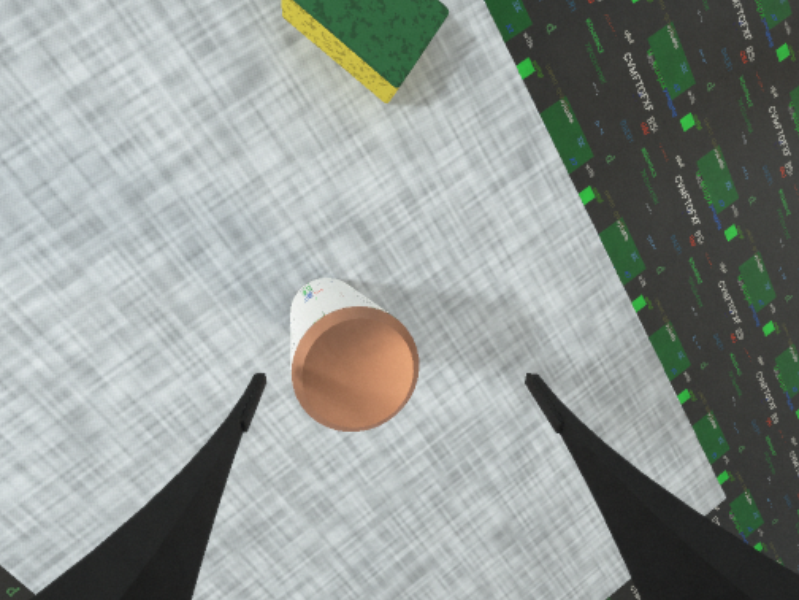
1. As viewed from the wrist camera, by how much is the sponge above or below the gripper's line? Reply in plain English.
Viewed through the wrist-mounted camera, the sponge is displaced vertically from the gripper's boresight by 14.7 centimeters up.
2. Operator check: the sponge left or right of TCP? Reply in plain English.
Relative to my fingers, the sponge is on my left.
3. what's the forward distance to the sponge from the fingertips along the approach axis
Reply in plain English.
Measured along the approach axis, the fingertips are short of the sponge by 16.7 centimeters.
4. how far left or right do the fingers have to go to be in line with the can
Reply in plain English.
The lateral move that lines the hand up with the can is 1.6 centimeters left.
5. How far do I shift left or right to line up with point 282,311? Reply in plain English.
With respect to the gripper tips, the lateral displacement of point 282,311 is 7.1 centimeters left.
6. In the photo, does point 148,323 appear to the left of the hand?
yep
